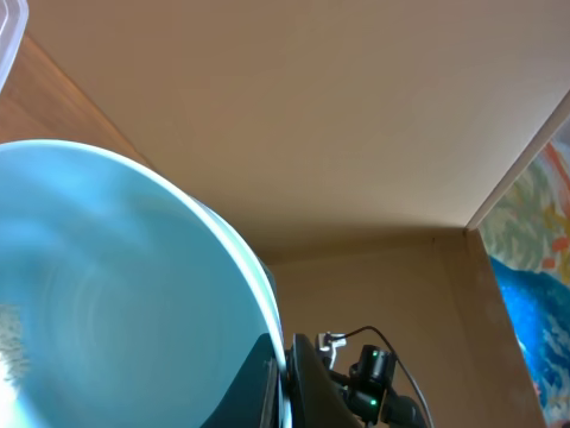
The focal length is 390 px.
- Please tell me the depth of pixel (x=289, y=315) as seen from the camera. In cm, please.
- Roughly 127.4 cm.
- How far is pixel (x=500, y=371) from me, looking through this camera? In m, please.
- I'd say 1.059 m.
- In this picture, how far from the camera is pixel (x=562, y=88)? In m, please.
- Depth: 0.620 m.
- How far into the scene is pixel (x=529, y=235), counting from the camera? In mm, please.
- It's 2547 mm away.
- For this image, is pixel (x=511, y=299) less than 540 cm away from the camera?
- Yes
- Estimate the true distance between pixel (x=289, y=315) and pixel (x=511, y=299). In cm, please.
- Just about 185.1 cm.
